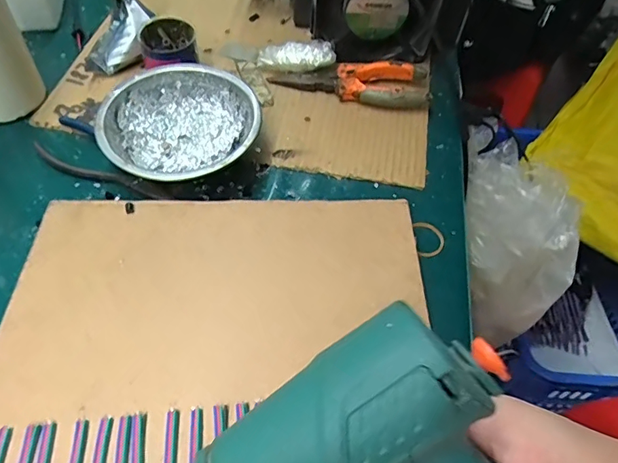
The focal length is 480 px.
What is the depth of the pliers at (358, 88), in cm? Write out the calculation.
Opposite edges: (266, 79), (429, 93)
True span parallel to the image plane ≈ 16.0 cm
Span in pixels = √((429 − 266)² + (93 − 79)²) = 164 px
Distance = focal length × true span / span in pixels = 480 × 16.0 / 164 = 46.8 cm
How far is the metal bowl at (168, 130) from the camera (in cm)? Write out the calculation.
Opposite edges: (94, 122), (261, 122)
True span parallel to the image plane ≈ 13.9 cm
Span in pixels = 261 − 94 = 167 px
Distance = focal length × true span / span in pixels = 480 × 13.9 / 167 = 40.0 cm
